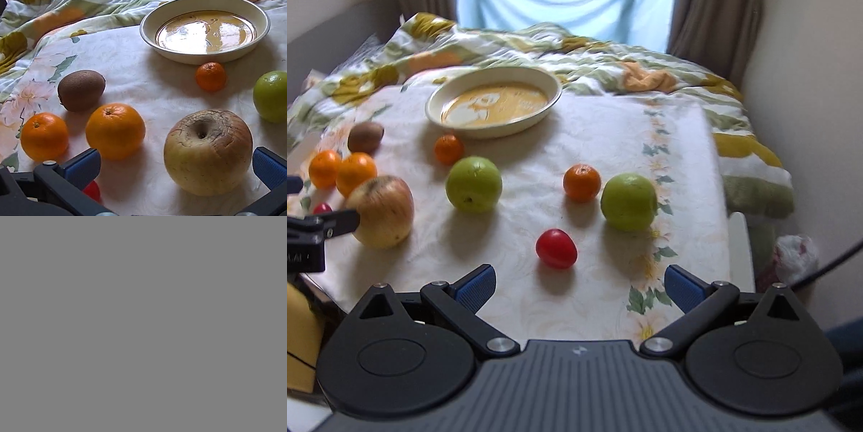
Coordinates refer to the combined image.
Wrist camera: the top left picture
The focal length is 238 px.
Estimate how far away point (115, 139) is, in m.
0.20
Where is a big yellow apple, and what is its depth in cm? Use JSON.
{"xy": [208, 152], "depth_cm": 15.7}
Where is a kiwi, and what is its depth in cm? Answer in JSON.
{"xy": [81, 90], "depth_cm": 26.9}
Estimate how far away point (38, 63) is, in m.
0.39
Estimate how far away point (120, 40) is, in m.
0.40
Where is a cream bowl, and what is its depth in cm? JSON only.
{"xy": [259, 18], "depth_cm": 34.9}
